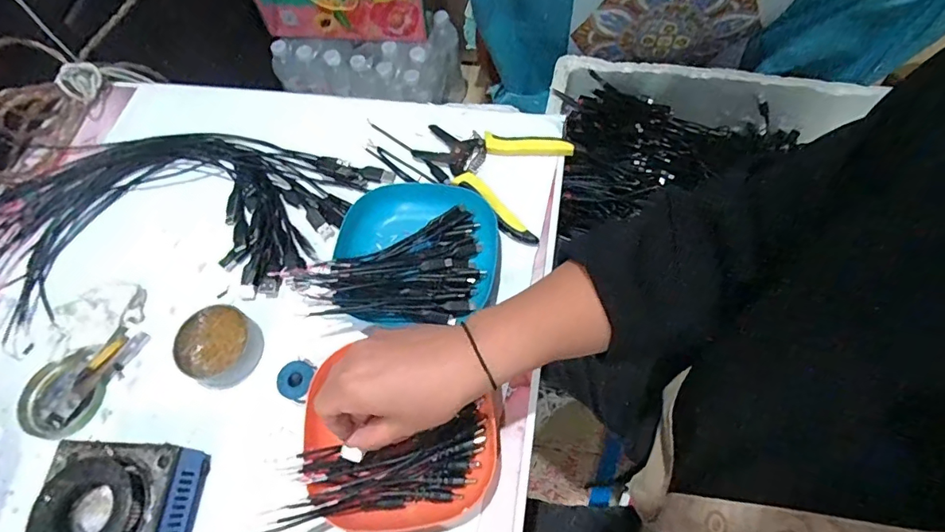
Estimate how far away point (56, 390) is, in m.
0.417
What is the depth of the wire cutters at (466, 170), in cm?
49.2
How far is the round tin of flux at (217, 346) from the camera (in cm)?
42.7
